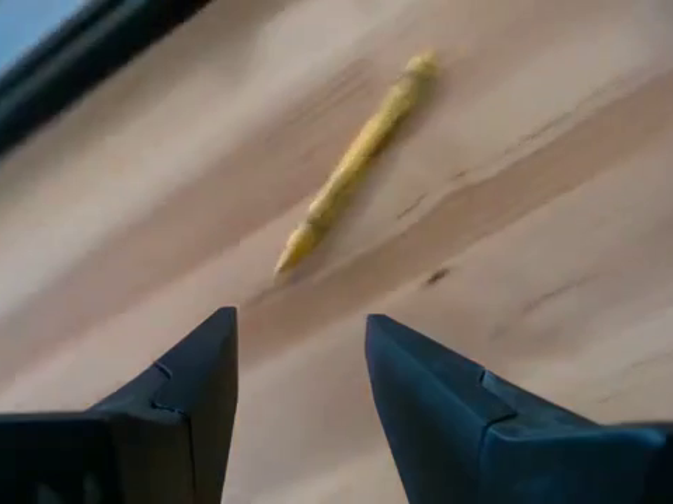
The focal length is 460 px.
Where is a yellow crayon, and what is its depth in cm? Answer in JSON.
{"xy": [358, 158], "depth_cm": 16.3}
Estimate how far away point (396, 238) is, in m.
0.16
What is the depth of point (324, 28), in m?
0.17
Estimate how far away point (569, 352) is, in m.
0.14
